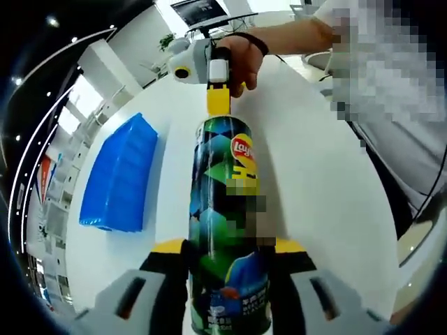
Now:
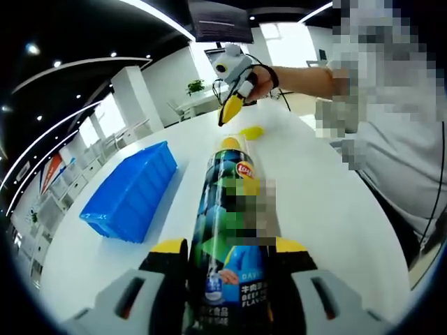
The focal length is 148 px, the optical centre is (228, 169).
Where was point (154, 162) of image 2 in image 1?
[131, 143]
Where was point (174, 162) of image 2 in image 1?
[153, 132]
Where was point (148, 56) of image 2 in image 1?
[112, 26]
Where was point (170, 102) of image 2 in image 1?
[144, 62]
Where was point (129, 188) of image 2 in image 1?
[113, 182]
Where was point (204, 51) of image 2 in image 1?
[171, 5]
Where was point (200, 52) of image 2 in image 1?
[167, 7]
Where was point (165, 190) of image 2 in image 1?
[150, 166]
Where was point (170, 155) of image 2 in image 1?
[147, 126]
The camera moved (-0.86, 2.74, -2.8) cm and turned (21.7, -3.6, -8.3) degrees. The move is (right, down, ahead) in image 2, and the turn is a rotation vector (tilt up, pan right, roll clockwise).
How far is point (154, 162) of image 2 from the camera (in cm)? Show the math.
In image 1: (131, 143)
Lens distortion: too large to triangulate
Depth ~ 25.9 cm
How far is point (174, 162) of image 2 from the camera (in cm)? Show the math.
In image 1: (153, 132)
Lens distortion: too large to triangulate
Depth ~ 33.7 cm
